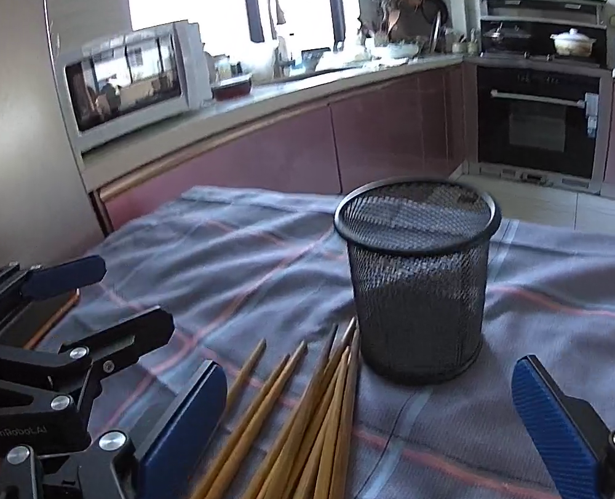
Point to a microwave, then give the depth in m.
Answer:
(131, 75), 0.764 m

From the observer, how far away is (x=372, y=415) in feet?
0.643

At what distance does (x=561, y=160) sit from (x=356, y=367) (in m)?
2.278

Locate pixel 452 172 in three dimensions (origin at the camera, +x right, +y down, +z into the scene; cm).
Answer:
(89.1, -48.8, 219.0)

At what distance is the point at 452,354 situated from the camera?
0.654 ft

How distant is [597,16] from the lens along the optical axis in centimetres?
153.8

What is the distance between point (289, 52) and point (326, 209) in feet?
4.636

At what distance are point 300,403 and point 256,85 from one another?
4.785ft

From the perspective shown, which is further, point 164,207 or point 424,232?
point 164,207

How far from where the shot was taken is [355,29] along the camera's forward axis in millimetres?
2031

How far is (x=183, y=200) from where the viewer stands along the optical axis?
55.1 cm

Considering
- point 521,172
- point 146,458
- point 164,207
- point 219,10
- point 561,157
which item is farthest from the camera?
point 521,172

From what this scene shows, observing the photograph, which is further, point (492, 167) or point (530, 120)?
point (492, 167)

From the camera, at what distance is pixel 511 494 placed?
0.133 meters

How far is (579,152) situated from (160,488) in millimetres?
2413

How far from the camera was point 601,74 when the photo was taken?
1431 mm

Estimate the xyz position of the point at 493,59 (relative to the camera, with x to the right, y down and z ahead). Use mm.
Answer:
(1049, -1142, 1827)

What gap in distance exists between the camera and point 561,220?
162.7 centimetres
